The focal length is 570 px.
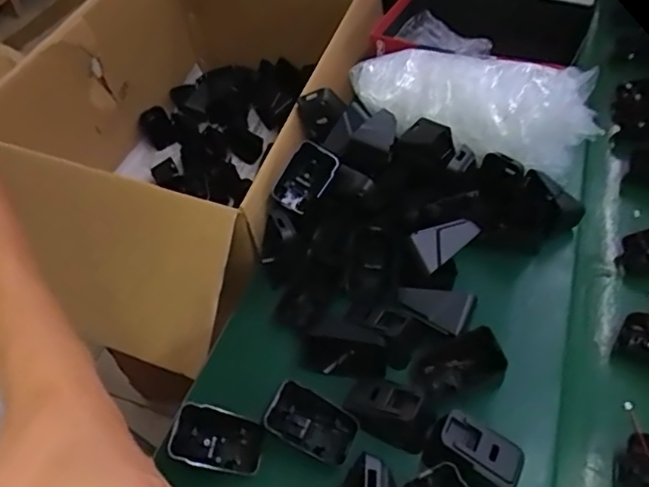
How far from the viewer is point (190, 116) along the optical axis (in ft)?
3.31

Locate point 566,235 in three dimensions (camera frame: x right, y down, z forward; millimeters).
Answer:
(245, -8, 583)

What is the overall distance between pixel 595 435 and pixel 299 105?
422mm

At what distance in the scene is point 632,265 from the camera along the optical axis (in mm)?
566

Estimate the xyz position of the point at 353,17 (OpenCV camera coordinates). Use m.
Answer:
(0.043, -0.336, 0.853)

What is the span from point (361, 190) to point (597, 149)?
332 mm

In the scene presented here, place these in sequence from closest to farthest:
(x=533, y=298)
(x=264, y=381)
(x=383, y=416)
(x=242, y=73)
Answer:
(x=383, y=416)
(x=264, y=381)
(x=533, y=298)
(x=242, y=73)

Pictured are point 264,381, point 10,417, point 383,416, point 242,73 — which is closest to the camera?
point 10,417

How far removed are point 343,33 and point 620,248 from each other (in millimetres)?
504

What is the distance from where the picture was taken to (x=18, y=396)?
0.756 feet

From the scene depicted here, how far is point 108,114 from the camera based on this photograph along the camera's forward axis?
0.84 meters

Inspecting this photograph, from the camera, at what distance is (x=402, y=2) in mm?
867

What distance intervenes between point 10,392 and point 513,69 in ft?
1.76

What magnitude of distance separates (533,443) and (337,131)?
14.09 inches

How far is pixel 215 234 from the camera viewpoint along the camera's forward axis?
519 millimetres

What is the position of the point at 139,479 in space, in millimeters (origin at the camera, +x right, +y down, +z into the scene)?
(-72, 91, 223)

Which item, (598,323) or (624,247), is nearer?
(598,323)

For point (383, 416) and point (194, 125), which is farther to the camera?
point (194, 125)

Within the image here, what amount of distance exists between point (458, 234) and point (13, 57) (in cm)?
183.4

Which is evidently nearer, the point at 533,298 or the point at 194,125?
the point at 533,298

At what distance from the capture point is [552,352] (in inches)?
19.68

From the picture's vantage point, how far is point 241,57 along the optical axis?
3.304 feet

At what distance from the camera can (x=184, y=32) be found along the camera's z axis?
39.35 inches
